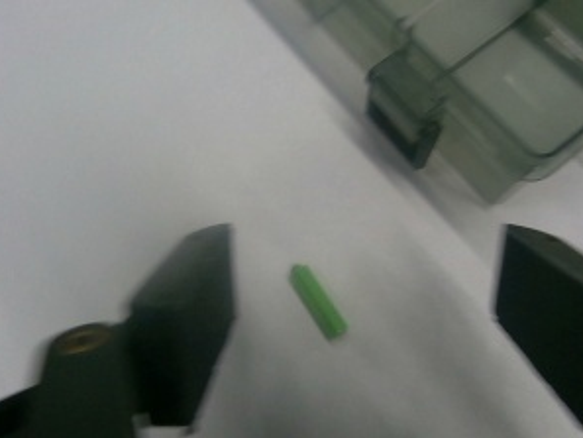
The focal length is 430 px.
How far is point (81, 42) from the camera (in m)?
0.171
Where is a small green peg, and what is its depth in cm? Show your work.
Position in the image: (318, 303)
Edge pixels: (293, 266), (340, 336)
Size in pixels = √((340 − 293)² + (336 − 266)²) = 84 px
Physical size ≈ 2.7 cm
Distance = focal length × physical size ÷ size in pixels = 430 × 2.7 ÷ 84 = 13.8 cm
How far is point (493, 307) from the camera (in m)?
0.097
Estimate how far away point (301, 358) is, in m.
0.133
